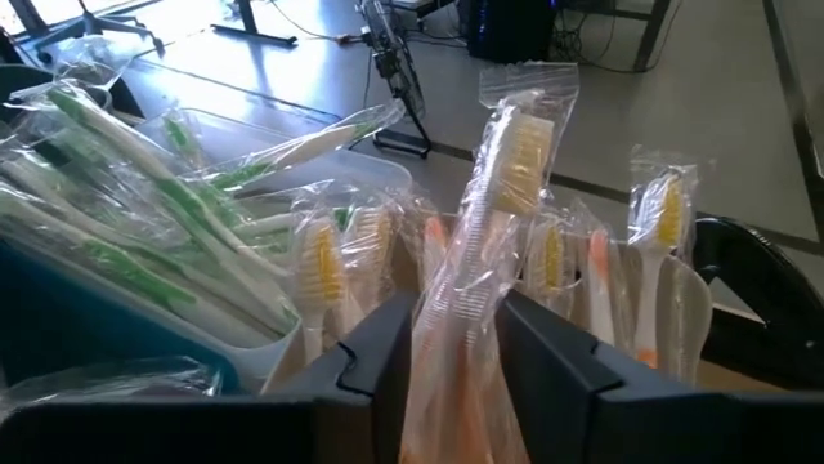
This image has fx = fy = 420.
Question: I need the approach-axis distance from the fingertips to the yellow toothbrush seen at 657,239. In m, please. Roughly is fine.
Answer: About 0.04 metres, forward only.

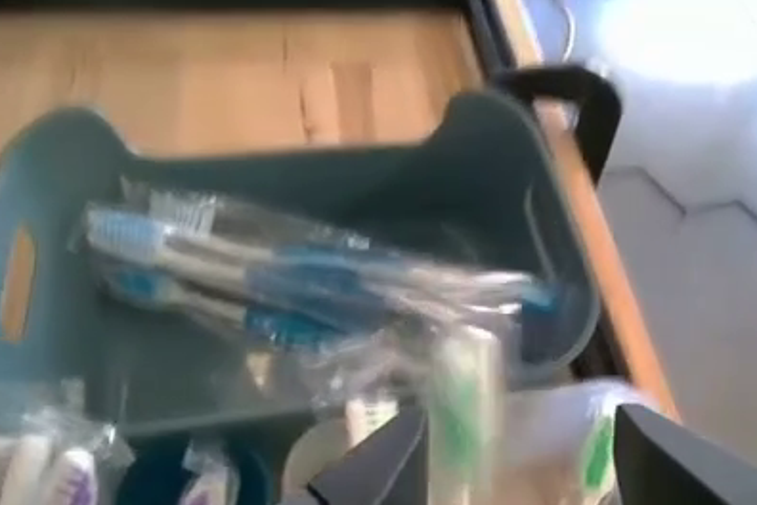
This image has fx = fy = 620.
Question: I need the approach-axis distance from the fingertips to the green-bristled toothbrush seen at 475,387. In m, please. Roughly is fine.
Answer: About 0.08 metres, forward only.

